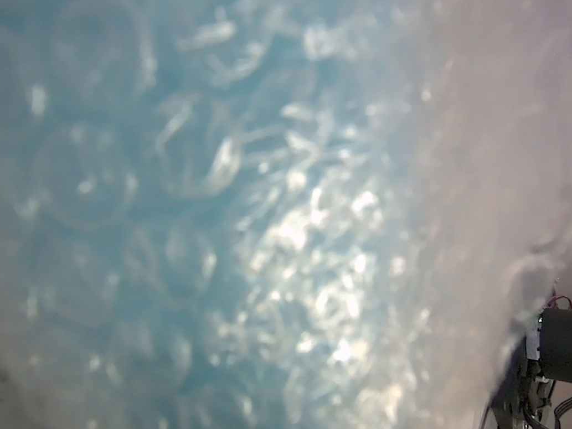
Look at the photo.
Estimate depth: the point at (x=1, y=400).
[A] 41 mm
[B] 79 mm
[B] 79 mm
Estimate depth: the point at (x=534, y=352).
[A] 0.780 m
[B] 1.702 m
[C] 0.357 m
[C] 0.357 m
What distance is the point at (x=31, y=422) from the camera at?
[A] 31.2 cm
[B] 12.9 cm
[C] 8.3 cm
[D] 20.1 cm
[C] 8.3 cm
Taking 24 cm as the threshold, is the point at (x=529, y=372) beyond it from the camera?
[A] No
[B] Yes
[B] Yes
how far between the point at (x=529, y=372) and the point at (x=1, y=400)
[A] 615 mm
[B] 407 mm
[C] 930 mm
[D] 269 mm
[B] 407 mm
